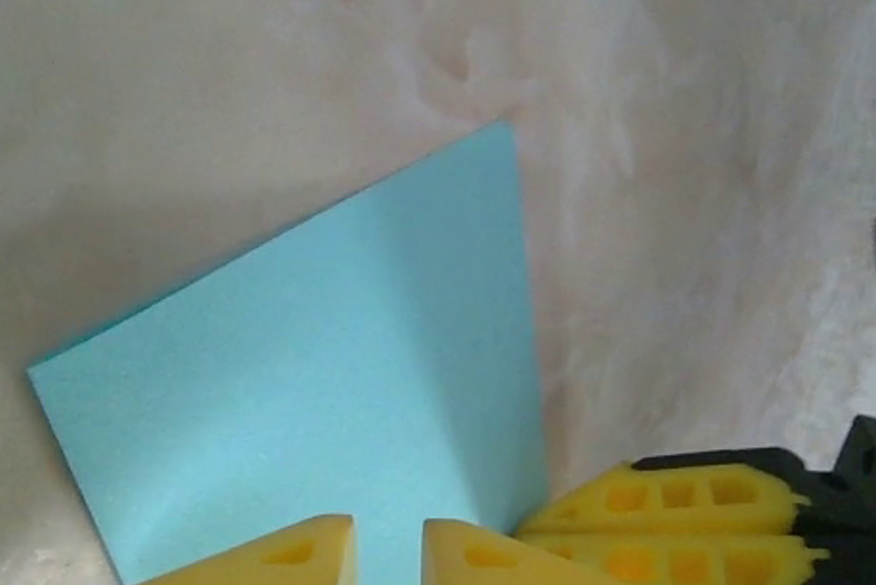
the paper at <320, 370> horizontal side vs hand ... Left
the paper at <320, 370> camera range ... 5 inches
